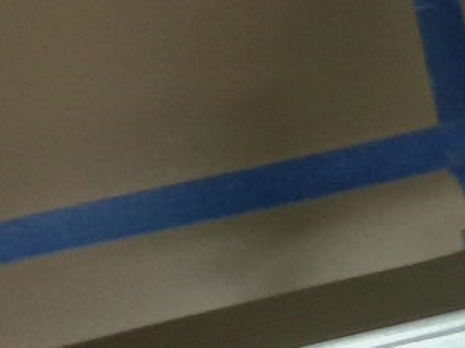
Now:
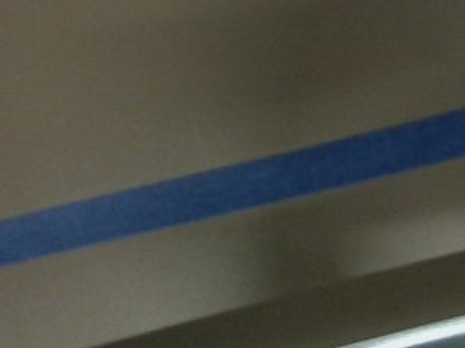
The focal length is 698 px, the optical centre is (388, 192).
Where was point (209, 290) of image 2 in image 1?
[178, 293]
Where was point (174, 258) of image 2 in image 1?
[148, 263]
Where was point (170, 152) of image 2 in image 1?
[147, 165]
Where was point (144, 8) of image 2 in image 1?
[128, 35]
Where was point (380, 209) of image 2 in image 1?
[336, 222]
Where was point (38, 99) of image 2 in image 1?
[30, 115]
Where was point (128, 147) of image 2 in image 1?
[109, 160]
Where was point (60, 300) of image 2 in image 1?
[43, 299]
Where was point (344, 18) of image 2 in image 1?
[306, 48]
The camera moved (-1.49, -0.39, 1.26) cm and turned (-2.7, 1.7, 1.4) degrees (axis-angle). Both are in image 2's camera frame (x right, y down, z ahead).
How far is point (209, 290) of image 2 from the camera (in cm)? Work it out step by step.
Same point in image 1: (178, 293)
Lens distortion: small
Corrected for the turn = (178, 293) rotated by (2.7, -1.7, -1.4) degrees = (159, 266)
Disparity in x = 159 − 209 = -50 px
Pixels from centre = 159 − 388 = -229 px
Depth = (focal length × move right − pixels from centre × move ahead) ÷ disparity = (698 × (-1.49) − (-229) × 1.26) ÷ (-50) = (-1040.02 − (-288.54)) ÷ (-50) = -751.48 ÷ (-50) = 15.0 cm
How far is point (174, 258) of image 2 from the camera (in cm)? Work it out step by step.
Same point in image 1: (148, 263)
Lens distortion: small
Corrected for the turn = (148, 263) rotated by (2.7, -1.7, -1.4) degrees = (127, 237)
Disparity in x = 127 − 174 = -47 px
Pixels from centre = 127 − 388 = -261 px
Depth = (focal length × move right − pixels from centre × move ahead) ÷ disparity = (698 × (-1.49) − (-261) × 1.26) ÷ (-47) = (-1040.02 − (-328.86)) ÷ (-47) = -711.16 ÷ (-47) = 15.1 cm
